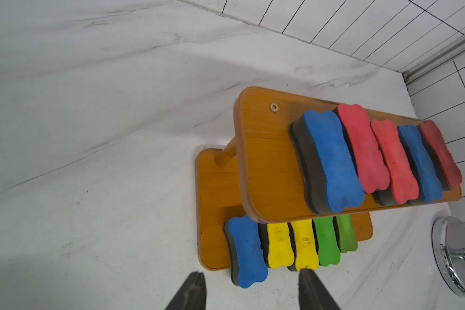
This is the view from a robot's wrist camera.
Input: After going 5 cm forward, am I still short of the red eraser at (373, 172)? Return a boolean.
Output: true
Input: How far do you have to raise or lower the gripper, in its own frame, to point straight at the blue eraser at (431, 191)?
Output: 3.1 cm down
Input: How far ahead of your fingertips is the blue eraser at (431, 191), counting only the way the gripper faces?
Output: 10.4 cm
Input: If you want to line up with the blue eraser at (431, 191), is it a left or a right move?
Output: right
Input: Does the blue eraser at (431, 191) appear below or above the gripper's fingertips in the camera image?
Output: above
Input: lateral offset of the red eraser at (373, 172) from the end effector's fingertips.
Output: 9.9 cm right
